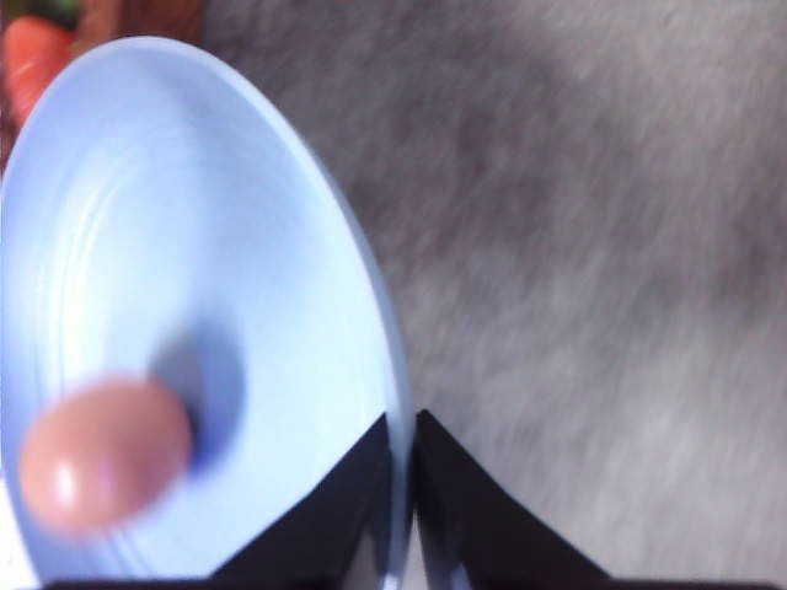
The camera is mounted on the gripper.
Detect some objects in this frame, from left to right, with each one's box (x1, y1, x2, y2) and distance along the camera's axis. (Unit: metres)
- red vegetable: [4, 16, 76, 127]; 0.249 m
- brown egg: [20, 379, 192, 536]; 0.154 m

